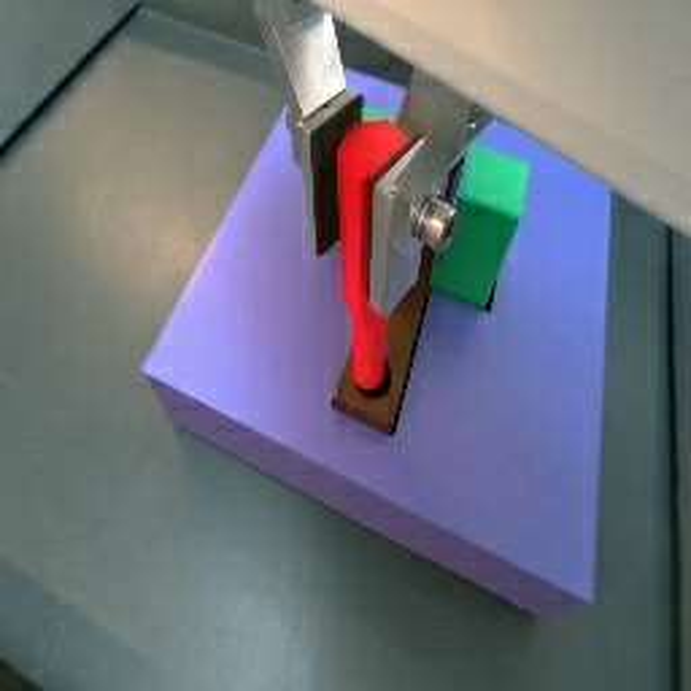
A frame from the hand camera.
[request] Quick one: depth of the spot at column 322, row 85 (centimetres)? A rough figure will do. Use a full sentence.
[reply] The camera is separated from the spot at column 322, row 85 by 13 centimetres.
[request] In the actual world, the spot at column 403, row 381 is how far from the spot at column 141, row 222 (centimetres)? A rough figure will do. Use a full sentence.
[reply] Taking depth into account, the spot at column 403, row 381 and the spot at column 141, row 222 are 24 centimetres apart.
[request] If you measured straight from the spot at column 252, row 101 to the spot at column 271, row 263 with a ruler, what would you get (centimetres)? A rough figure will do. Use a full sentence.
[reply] The distance from the spot at column 252, row 101 to the spot at column 271, row 263 is 20 centimetres.
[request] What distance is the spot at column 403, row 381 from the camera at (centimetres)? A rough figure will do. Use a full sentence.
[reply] From the viewpoint of this photo, the spot at column 403, row 381 is 21 centimetres away.
